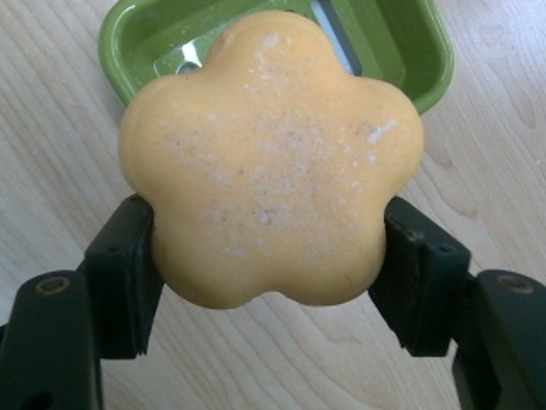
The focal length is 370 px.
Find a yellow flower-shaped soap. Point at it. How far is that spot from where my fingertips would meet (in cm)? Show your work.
Where the fingertips would meet: at (269, 226), depth: about 11.2 cm
Yellow flower-shaped soap: at (267, 158), depth: about 7.0 cm
Forward = object depth - fingertip depth = 7.0 - 11.2 = -4.2 cm
Right of the fingertips: about -0.4 cm
Down from the fingertips: about -1.5 cm
Straight-line distance = sqrt(forward^2 + right^2 + down^2) = sqrt((-4.2)^2 + (-0.4)^2 + (-1.5)^2) = 4.5 cm
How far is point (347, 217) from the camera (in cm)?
7.3
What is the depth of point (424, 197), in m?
0.20
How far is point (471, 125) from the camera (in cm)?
20.0
